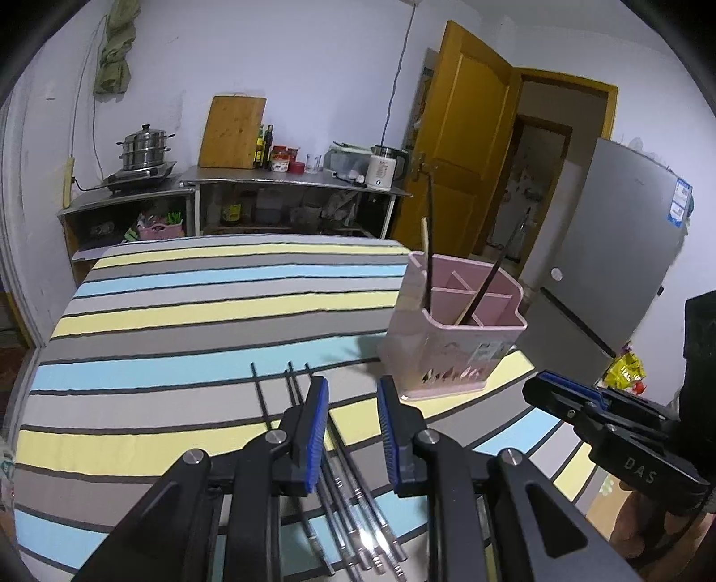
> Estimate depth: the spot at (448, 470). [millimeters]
62 mm
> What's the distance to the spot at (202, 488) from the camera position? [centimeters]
5.4 cm
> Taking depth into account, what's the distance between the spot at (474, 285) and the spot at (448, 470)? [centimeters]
32.0 cm
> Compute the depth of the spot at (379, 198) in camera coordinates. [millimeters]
1626 mm
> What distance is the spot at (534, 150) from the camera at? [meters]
2.534 m
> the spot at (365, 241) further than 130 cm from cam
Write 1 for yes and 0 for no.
0
